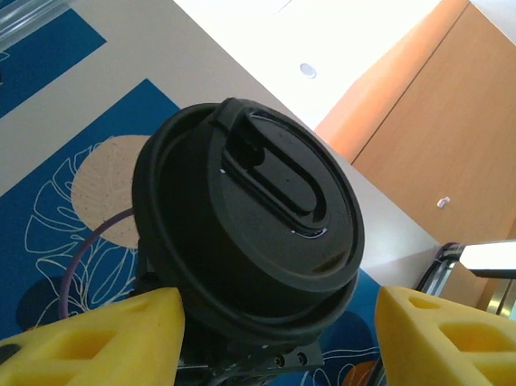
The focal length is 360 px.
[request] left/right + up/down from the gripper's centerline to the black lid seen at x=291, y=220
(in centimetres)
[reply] The move is 0.5 centimetres to the right and 0.3 centimetres up.
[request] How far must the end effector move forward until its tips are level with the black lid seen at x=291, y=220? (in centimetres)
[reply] The black lid seen at x=291, y=220 is 3.6 centimetres ahead.
